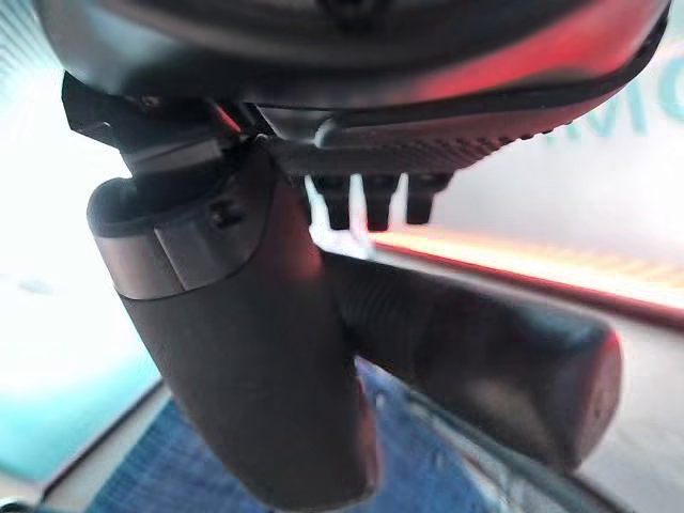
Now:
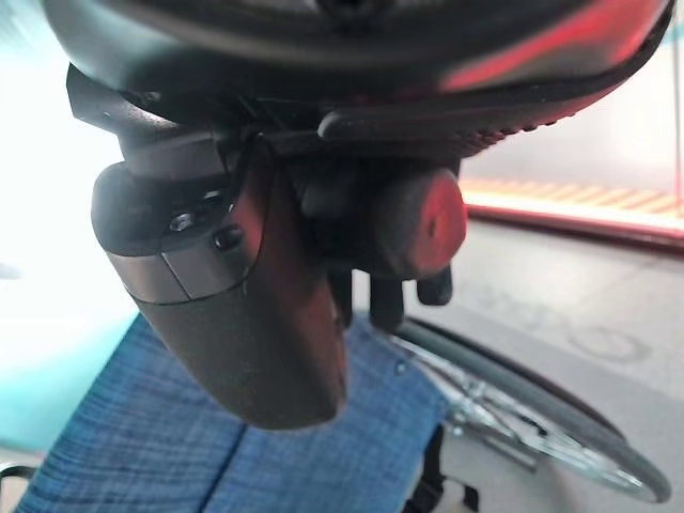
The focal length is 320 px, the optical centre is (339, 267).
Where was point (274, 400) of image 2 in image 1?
on the gripper
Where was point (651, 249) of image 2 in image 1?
out of view
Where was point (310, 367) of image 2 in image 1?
on the gripper
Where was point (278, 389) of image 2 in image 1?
on the gripper
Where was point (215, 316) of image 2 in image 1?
on the gripper
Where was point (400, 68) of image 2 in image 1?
on the gripper
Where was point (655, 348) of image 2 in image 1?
out of view
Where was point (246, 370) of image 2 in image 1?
on the gripper
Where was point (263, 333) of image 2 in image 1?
on the gripper
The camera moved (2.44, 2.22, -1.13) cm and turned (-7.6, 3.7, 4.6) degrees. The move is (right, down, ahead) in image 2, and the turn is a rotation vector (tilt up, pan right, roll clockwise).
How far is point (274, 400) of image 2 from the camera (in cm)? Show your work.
Same point in image 1: it moves with the camera, so can't triangulate
Estimated depth ≈ 7.7 cm
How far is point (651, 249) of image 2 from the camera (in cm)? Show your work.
Same point in image 1: out of view, so can't triangulate
Estimated depth ≈ 70.9 cm
